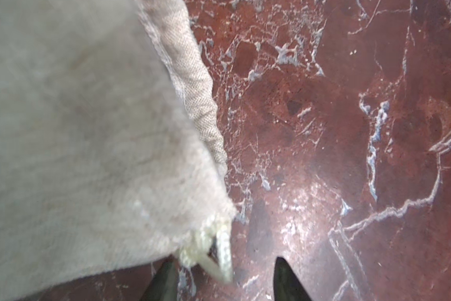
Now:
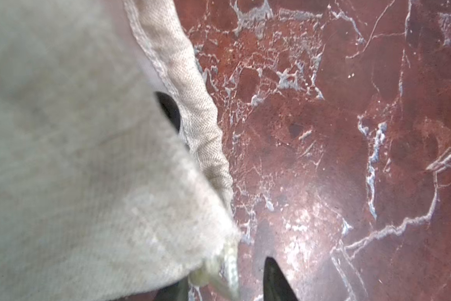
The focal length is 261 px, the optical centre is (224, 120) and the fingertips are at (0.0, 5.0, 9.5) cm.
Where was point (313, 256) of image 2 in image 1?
[310, 237]
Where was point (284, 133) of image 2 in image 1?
[282, 110]
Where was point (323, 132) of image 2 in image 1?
[323, 110]
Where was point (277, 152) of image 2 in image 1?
[275, 129]
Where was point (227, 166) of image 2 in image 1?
[221, 141]
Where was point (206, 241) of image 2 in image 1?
[194, 207]
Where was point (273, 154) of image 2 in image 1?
[271, 131]
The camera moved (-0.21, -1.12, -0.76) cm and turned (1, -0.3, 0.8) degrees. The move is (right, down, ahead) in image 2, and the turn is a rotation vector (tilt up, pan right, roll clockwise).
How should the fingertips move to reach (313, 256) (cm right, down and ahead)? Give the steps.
In image 1: (310, 237)
Lens distortion: small, but non-square pixels can throw off triangulation
Depth ≈ 15.3 cm
Right of the camera ≈ 5.2 cm
Down from the camera ≈ 7.4 cm
Offset = (right, down, depth) - fingertips = (5.2, 7.4, 15.3) - (0.0, 5.0, 9.5) = (5.2, 2.4, 5.8) cm
Between the fingers? no
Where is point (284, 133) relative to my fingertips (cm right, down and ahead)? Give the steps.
In image 1: (282, 110)
Lens distortion: small
With the camera's turn undone = (282, 110) rotated by (-1, 0.3, -0.8) degrees = (283, 114)
Disparity in y = 114 - 133 = -19 px
Pixels from centre = 114 - 120 = -6 px
Depth = (focal length × move down - pixels from centre × move ahead) / disparity = (261 × (-1.12) - (-6) × (-0.76)) / (-19) = (-292.32 - 4.56) / (-19) = -296.88 / (-19) = 15.6 cm
Right of the camera = (x - centre x) × depth / focal length = (284 - 224) × 15.6 / 261 = 3.6 cm
Down from the camera = (y - centre y) × depth / focal length = (133 - 120) × 15.6 / 261 = 0.8 cm
Offset = (right, down, depth) - fingertips = (3.6, 0.8, 15.6) - (0.0, 5.0, 9.5) = (3.6, -4.2, 6.1) cm
Between the fingers? no
